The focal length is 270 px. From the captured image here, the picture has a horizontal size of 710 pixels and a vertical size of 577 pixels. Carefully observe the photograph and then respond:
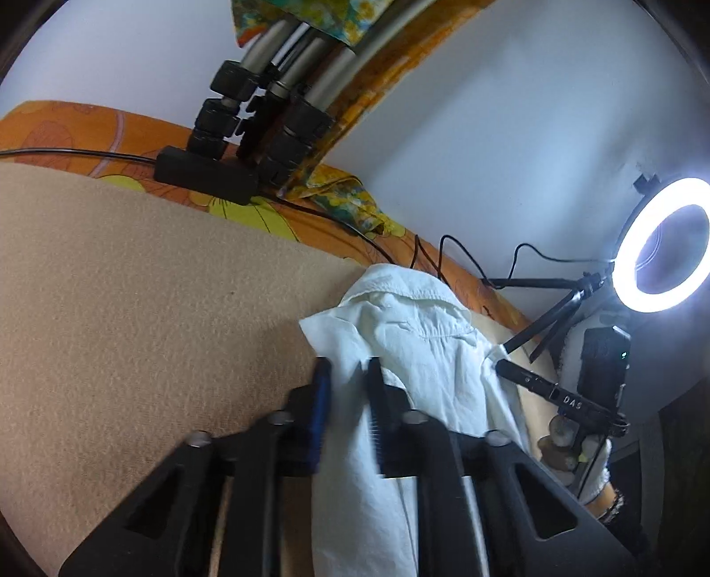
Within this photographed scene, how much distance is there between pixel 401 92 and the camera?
16.7 cm

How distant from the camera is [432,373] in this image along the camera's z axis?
0.166 metres

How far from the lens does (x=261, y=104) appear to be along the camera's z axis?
0.147 m

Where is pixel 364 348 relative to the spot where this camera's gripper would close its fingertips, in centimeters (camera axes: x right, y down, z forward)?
(0.8, -0.8, -0.1)

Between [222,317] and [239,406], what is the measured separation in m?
0.041

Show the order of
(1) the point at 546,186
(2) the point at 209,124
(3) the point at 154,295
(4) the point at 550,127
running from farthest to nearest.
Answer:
(1) the point at 546,186 > (4) the point at 550,127 > (2) the point at 209,124 > (3) the point at 154,295

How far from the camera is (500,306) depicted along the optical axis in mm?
422

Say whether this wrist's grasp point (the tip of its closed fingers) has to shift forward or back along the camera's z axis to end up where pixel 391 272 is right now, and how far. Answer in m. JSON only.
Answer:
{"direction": "forward", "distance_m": 0.054}

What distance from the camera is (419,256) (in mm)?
274

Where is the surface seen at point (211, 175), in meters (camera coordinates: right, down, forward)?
(-0.083, -0.071, 0.137)

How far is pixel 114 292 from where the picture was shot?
0.084m

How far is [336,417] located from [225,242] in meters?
0.104

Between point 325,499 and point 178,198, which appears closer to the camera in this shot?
point 325,499

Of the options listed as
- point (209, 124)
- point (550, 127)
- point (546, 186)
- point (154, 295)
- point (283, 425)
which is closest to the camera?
point (283, 425)

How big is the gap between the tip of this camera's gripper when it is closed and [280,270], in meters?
0.065

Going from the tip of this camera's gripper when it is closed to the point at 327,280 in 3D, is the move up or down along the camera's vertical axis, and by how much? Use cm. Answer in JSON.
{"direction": "up", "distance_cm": 4.3}

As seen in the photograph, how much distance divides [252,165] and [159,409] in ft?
0.504

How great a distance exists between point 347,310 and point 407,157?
16.6 centimetres

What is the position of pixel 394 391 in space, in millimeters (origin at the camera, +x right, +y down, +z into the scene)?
(16, 35, 93)

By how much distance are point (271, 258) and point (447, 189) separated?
0.662 ft

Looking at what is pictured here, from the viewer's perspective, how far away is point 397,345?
151 millimetres

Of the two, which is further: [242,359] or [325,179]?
[325,179]

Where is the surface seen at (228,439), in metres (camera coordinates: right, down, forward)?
(-0.037, 0.044, 0.068)

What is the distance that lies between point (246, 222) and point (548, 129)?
292mm

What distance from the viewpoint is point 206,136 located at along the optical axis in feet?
0.416

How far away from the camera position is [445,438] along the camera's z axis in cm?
6.4
